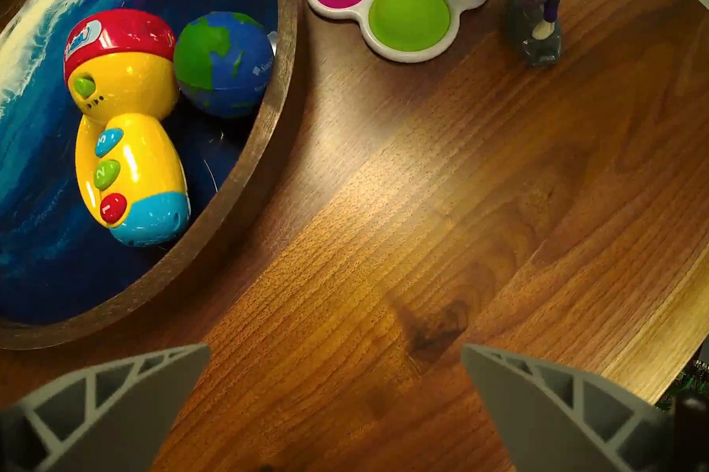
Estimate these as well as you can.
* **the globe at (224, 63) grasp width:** 5.8 centimetres
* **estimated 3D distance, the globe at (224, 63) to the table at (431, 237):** 16.8 centimetres
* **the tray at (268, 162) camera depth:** 24.1 centimetres
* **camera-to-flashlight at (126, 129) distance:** 22.0 centimetres
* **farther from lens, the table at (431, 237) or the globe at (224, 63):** the table
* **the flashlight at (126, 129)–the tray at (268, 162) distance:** 8.8 centimetres
